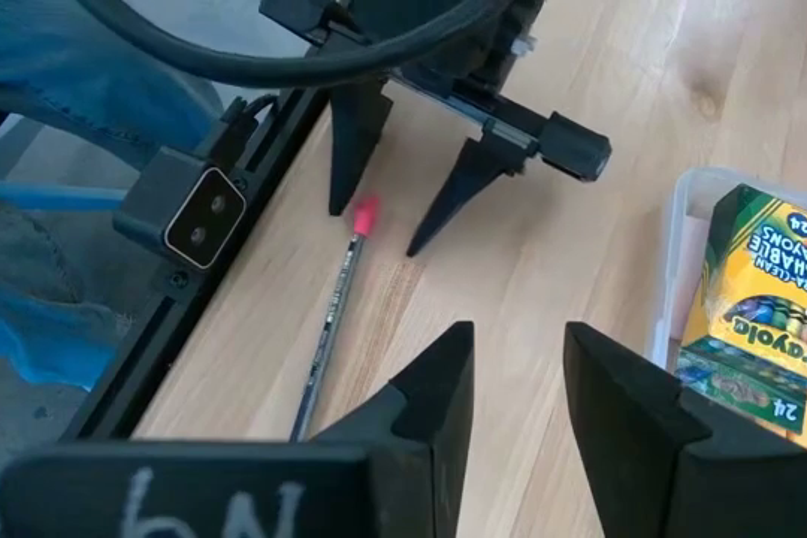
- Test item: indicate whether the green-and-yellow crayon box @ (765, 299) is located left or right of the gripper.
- right
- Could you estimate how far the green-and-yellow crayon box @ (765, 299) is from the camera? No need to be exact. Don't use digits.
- two hundred forty-five millimetres
